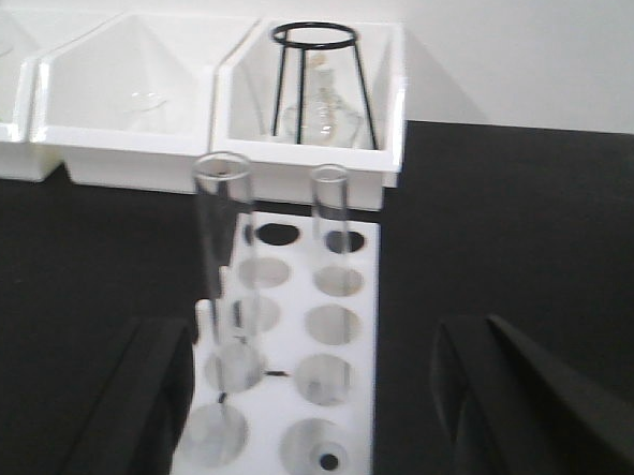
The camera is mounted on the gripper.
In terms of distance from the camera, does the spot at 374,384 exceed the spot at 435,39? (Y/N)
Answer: N.
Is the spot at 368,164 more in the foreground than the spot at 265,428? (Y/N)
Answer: N.
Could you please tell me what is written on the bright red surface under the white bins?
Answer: The surface is black, with no visible writing.
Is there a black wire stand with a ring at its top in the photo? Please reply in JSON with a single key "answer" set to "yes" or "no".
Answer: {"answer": "yes"}
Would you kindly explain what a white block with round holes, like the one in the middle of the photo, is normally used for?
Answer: It is normally used to hold tubes upright.
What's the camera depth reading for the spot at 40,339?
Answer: Somewhere near 34.1 cm.
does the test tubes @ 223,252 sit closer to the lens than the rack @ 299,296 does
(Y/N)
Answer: Y.
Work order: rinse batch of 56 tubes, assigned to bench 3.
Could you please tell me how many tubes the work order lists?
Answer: 56 tubes
